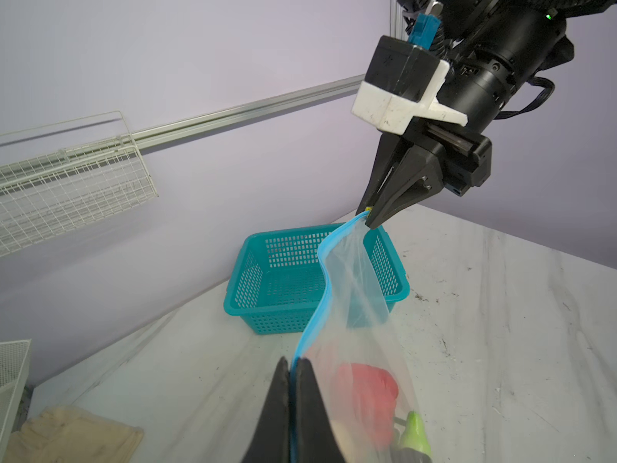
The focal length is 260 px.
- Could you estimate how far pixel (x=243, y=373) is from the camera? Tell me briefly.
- 496 millimeters from the camera.
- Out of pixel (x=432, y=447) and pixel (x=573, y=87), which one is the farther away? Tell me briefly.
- pixel (x=573, y=87)
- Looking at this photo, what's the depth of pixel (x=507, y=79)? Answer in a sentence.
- Its depth is about 215 millimeters.
